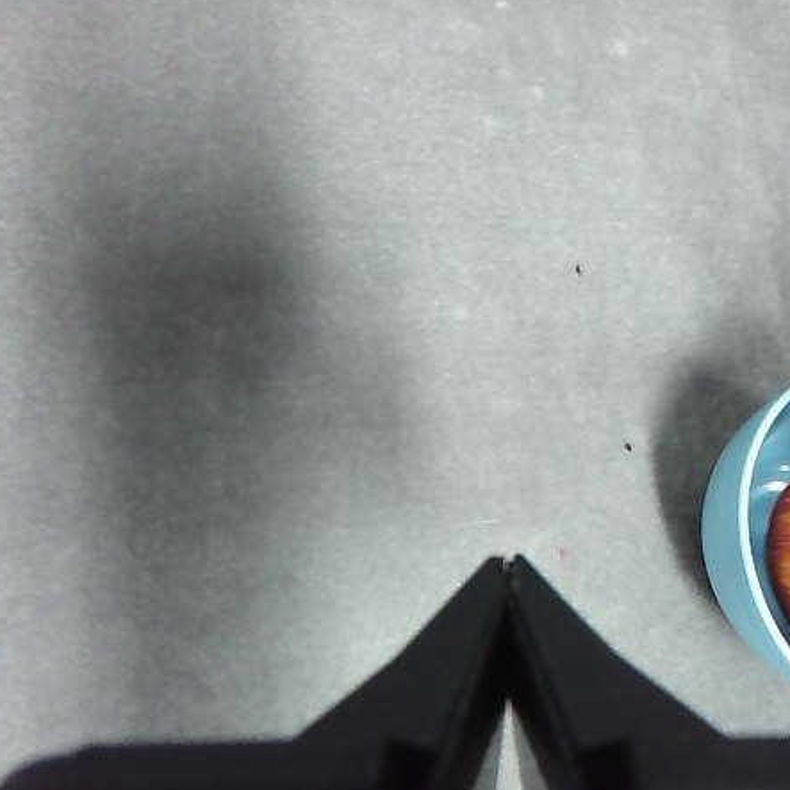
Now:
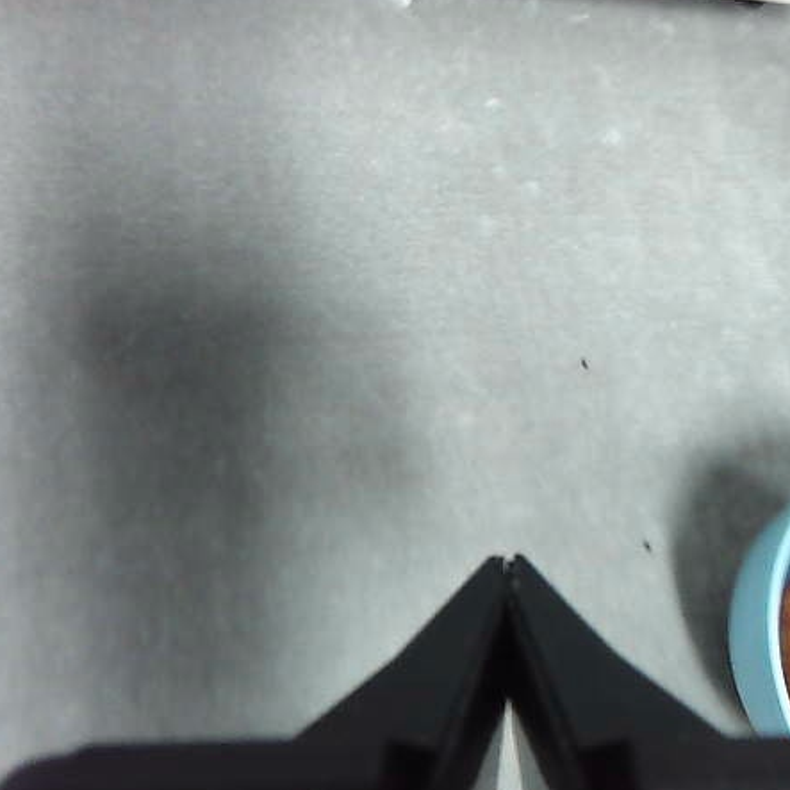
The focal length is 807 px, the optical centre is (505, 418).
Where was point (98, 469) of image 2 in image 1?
[100, 330]
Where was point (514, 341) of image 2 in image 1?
[511, 242]
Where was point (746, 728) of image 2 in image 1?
[711, 623]
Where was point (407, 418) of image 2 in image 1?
[402, 307]
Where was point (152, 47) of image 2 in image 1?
out of view
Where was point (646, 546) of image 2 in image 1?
[627, 447]
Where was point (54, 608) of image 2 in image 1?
[54, 457]
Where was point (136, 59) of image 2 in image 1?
out of view
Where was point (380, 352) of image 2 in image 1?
[379, 241]
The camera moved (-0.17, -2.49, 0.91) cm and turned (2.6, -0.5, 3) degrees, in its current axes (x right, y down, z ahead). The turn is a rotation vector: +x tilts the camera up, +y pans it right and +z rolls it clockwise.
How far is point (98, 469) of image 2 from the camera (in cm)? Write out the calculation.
In image 1: (100, 330)
Lens distortion: small
Without the rotation = (100, 330) rotated by (-2.6, 0.5, -3) degrees = (107, 388)
Disparity in y = 388 - 469 = -81 px
Pixels from centre = 388 - 418 = -30 px
Depth = (focal length * move down - pixels from centre * move ahead) / disparity = (807 * (-2.49) - (-30) * 0.91) / (-81) = (-2009.43 - (-27.3)) / (-81) = -1982.13 / (-81) = 24.5 cm
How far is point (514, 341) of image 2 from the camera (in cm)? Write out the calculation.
In image 1: (511, 242)
Lens distortion: small
Without the rotation = (511, 242) rotated by (-2.6, 0.5, -3) degrees = (510, 280)
Disparity in y = 280 - 341 = -61 px
Pixels from centre = 280 - 418 = -138 px
Depth = (focal length * move down - pixels from centre * move ahead) / disparity = (807 * (-2.49) - (-138) * 0.91) / (-61) = (-2009.43 - (-125.58)) / (-61) = -1883.85 / (-61) = 30.9 cm
